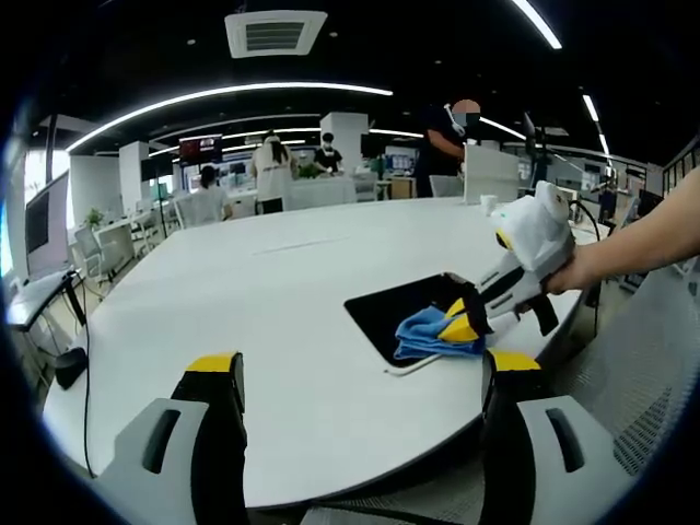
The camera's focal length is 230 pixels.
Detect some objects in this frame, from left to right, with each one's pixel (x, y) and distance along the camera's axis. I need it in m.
1. gray mesh chair: [193, 210]; 1.767 m
2. computer monitor: [205, 149]; 2.230 m
3. green potted plant: [310, 171]; 3.443 m
4. gray mesh chair: [365, 184]; 3.493 m
5. computer monitor: [373, 146]; 4.321 m
6. black tablet: [378, 315]; 0.323 m
7. gray mesh chair: [441, 185]; 1.659 m
8. white cup: [488, 202]; 1.045 m
9. computer monitor: [529, 131]; 1.512 m

